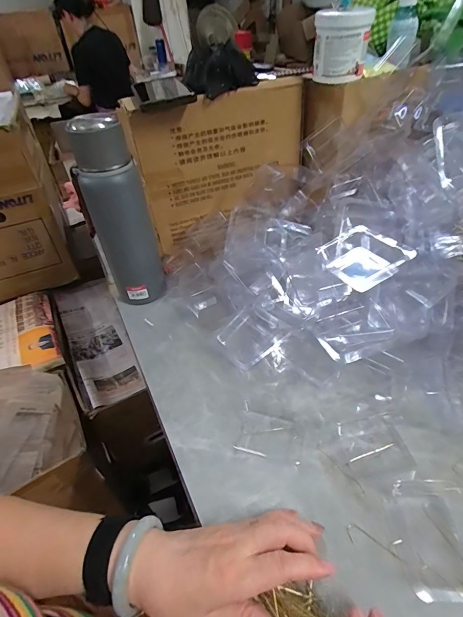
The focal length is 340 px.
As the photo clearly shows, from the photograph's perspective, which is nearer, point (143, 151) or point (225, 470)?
point (225, 470)

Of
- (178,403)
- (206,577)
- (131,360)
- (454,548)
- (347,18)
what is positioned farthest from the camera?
(131,360)

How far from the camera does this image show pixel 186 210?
1.971 feet

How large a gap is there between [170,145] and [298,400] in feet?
1.39

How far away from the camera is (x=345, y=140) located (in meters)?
0.53

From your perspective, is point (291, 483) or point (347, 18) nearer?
point (291, 483)

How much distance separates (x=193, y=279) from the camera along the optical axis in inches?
21.47

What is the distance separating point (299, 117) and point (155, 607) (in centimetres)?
65.6

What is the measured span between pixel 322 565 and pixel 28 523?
0.25 metres

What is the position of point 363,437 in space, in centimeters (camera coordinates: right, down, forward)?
(14.7, 14.4, 37.4)

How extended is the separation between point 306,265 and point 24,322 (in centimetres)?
91.4

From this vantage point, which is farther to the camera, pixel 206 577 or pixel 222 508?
pixel 222 508

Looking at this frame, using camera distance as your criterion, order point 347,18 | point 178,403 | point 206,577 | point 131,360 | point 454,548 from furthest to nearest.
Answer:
point 131,360, point 347,18, point 178,403, point 454,548, point 206,577

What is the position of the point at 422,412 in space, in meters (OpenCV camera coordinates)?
(0.223, 0.122, 0.393)

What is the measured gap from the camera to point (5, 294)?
111.5 centimetres

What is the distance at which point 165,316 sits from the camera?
1.811ft

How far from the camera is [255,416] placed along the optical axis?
40.3 cm

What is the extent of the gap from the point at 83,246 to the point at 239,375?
1049 millimetres

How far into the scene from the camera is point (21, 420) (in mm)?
872

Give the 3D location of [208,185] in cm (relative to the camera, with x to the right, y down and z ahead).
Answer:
(-4.0, -21.5, 58.6)

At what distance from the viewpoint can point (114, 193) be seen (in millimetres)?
476

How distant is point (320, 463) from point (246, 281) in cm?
25.2

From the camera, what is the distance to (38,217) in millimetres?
1019
